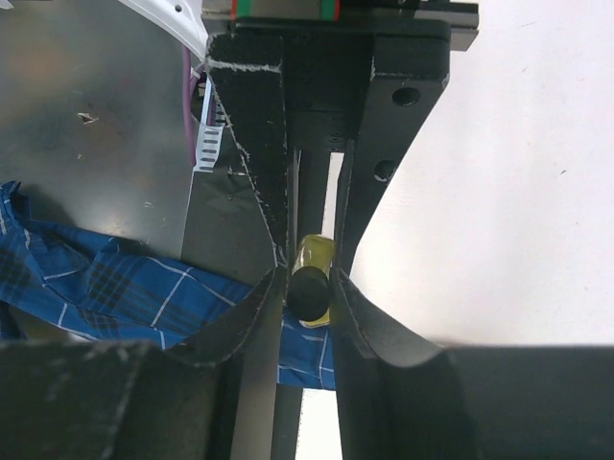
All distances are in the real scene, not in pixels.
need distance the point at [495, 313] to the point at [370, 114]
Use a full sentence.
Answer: The point at [495, 313] and the point at [370, 114] sit about 38.6 cm from each other.
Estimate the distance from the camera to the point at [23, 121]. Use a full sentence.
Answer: The image puts the point at [23, 121] at a depth of 48.3 cm.
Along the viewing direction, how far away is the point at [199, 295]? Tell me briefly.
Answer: The depth of the point at [199, 295] is 40.8 cm.
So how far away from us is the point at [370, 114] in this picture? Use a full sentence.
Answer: Seen from the camera, the point at [370, 114] lies at a depth of 11.5 cm.
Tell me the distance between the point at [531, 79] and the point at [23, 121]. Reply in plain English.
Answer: Straight-line distance, the point at [531, 79] to the point at [23, 121]: 64.1 cm.
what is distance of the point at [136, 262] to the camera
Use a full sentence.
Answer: In camera coordinates, the point at [136, 262] has a depth of 40.8 cm.
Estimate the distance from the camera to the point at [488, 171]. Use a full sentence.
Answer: The distance from the camera to the point at [488, 171] is 43.8 cm.
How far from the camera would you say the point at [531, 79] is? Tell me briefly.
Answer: The point at [531, 79] is at a depth of 44.3 cm.
